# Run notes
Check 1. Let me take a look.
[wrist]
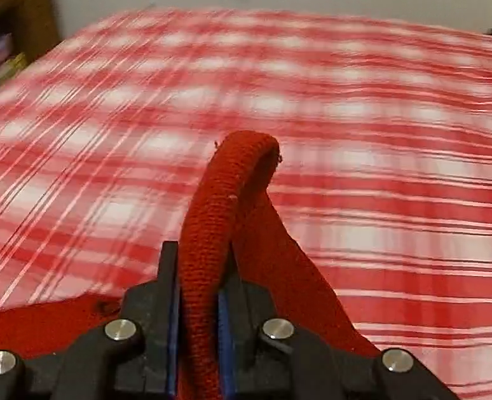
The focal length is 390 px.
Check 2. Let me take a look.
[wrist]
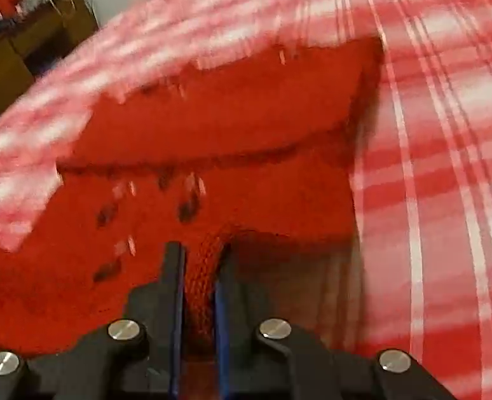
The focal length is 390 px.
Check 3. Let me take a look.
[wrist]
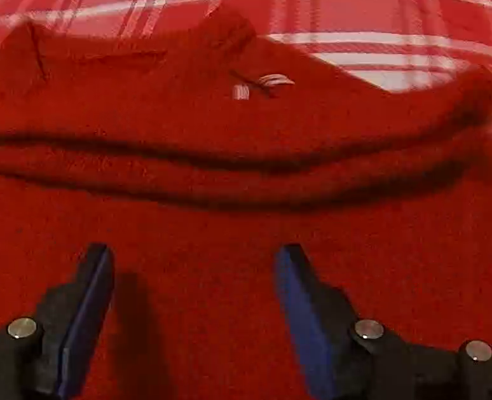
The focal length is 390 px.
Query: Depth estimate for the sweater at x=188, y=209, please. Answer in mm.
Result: About 147 millimetres
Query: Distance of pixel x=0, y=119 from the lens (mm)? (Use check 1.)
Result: About 743 millimetres
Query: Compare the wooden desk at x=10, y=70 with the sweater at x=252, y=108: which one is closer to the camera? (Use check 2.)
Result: The sweater
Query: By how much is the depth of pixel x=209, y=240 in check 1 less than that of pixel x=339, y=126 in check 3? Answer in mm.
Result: 47 millimetres
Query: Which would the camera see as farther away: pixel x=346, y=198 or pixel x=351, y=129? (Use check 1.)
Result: Pixel x=351, y=129
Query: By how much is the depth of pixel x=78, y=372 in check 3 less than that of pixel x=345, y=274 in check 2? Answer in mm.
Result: 159 millimetres
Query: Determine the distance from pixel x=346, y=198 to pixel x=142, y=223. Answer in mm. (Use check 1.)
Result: About 292 millimetres
